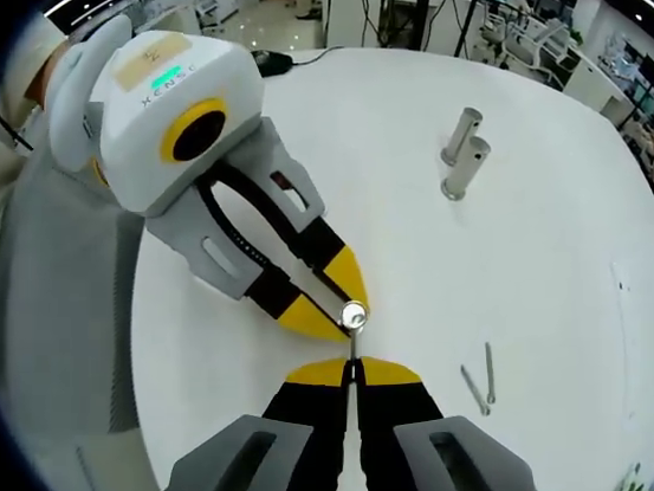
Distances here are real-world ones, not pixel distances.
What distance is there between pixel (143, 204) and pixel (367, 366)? 4.5 inches
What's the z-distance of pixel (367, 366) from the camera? 3.9 inches
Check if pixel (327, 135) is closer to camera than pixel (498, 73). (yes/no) Yes
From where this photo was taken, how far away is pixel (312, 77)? 12.0 inches
